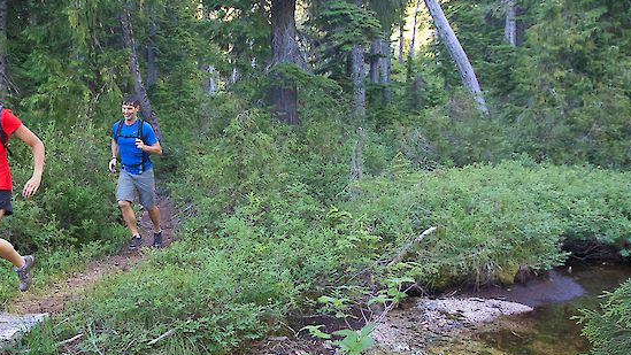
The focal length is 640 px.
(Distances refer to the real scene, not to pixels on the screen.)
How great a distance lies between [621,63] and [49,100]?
13378 mm

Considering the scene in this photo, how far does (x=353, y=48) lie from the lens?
1727cm

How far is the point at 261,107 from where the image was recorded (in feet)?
49.9

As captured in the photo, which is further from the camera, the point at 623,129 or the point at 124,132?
the point at 623,129

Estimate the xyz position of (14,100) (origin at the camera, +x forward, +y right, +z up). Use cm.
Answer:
(1105, -566, 145)

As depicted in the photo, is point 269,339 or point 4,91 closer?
point 269,339

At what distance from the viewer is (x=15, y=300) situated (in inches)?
243

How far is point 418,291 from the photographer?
30.2 feet

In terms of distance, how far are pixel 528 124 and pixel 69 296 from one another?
43.4 ft

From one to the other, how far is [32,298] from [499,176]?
8985mm

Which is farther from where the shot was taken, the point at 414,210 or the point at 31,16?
the point at 31,16

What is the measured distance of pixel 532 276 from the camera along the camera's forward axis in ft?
34.3

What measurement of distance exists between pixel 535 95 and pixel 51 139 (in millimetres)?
12612

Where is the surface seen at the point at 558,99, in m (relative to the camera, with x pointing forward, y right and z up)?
(17.00, 5.33, 1.86)

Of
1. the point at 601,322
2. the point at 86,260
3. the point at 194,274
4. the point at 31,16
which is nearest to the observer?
the point at 601,322

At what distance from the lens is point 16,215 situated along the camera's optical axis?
766cm

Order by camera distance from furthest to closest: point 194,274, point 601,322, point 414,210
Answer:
point 414,210, point 194,274, point 601,322

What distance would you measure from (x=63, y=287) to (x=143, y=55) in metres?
10.8

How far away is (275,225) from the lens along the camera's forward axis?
8651 millimetres

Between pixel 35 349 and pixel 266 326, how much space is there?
7.93 feet

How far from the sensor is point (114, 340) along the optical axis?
211 inches

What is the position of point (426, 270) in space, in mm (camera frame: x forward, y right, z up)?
(8688, 1254, -1155)

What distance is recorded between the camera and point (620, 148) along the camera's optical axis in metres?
16.0
